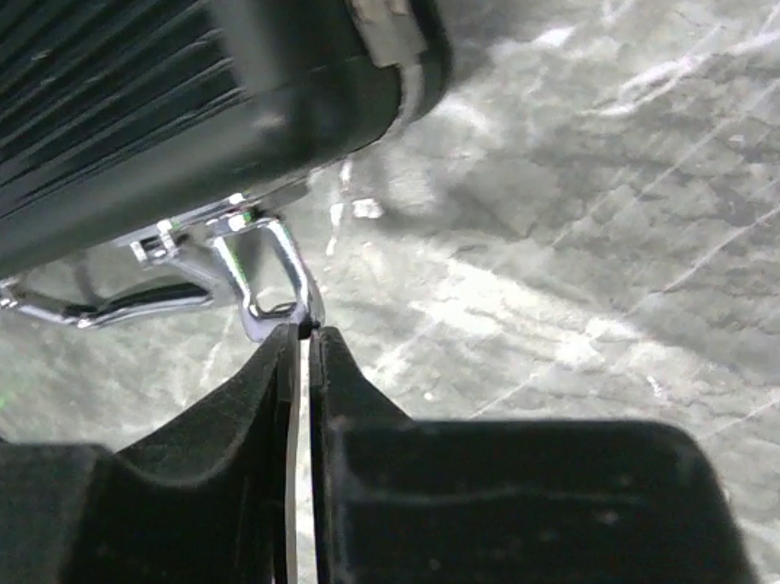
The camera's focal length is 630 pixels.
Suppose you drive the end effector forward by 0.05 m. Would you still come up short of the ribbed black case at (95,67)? No.
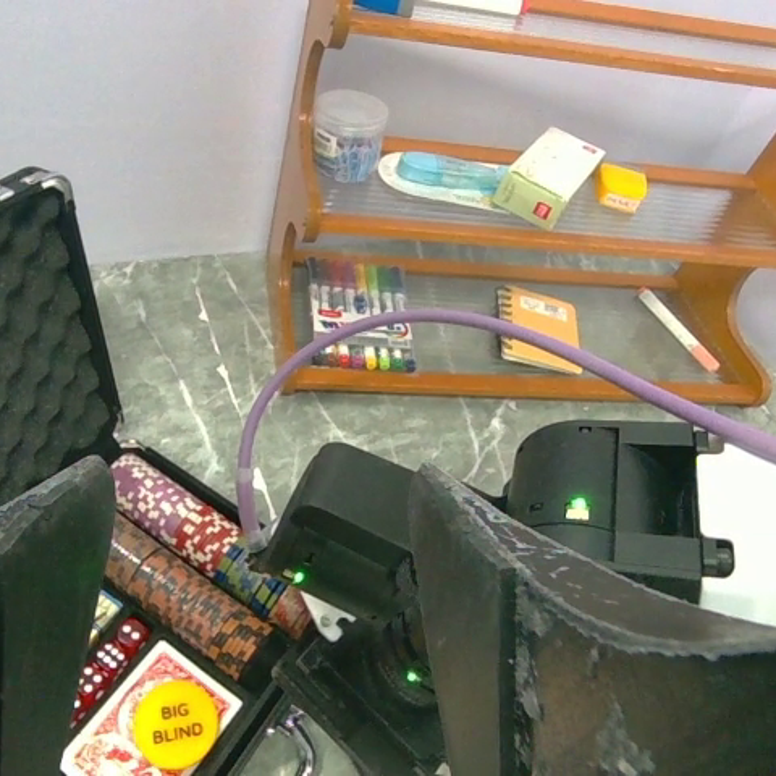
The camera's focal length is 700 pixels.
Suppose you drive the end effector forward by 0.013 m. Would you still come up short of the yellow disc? Yes.
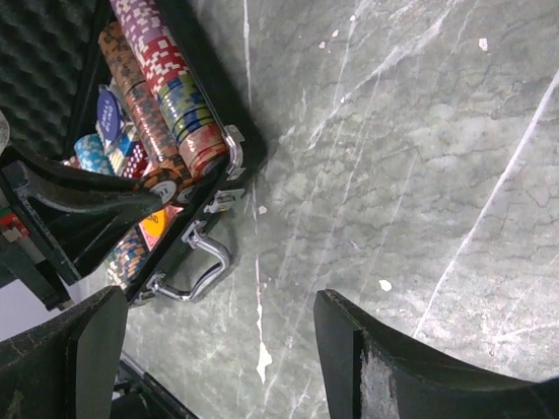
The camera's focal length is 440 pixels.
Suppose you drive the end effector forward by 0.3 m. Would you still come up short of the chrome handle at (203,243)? No.
